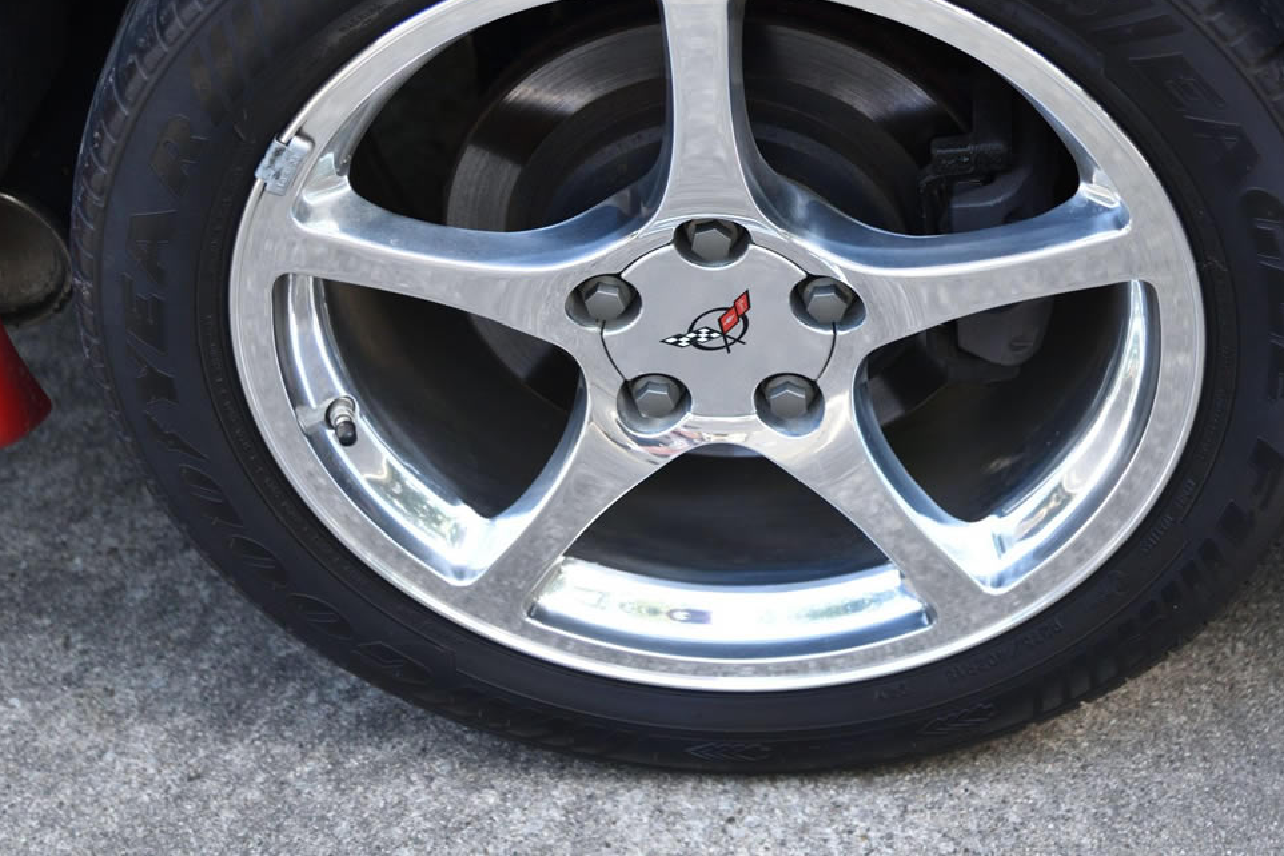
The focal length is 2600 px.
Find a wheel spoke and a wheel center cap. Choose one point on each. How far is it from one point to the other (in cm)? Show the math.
Wheel spoke: at (441, 258), depth ≈ 125.9 cm
Wheel center cap: at (717, 327), depth ≈ 127.1 cm
Gap in the image plane ≈ 13.8 cm
Depth gap = 127.1 − 125.9 = 1.2 cm
Distance = √(gap in the image plane² + depth gap²) = √(13.8² + 1.2²) = 13.9 cm
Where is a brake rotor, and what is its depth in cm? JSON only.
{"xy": [622, 112], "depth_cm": 133.0}
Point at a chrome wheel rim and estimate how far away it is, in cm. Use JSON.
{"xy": [716, 391], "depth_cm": 129.3}
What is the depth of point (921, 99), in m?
1.314
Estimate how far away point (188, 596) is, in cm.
149.7
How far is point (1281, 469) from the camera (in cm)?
126.7
